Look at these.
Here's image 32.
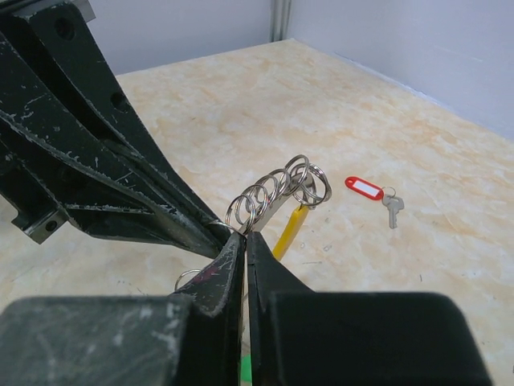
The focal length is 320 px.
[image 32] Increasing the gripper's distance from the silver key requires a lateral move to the left.
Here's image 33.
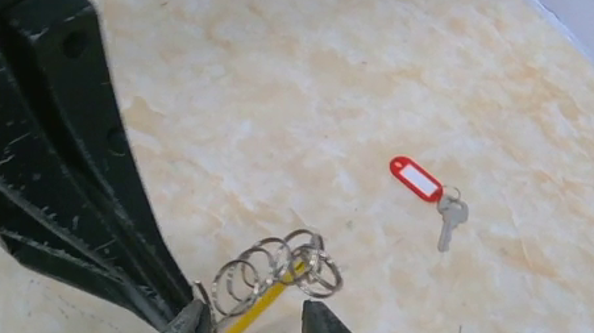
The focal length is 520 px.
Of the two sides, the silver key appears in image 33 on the right.
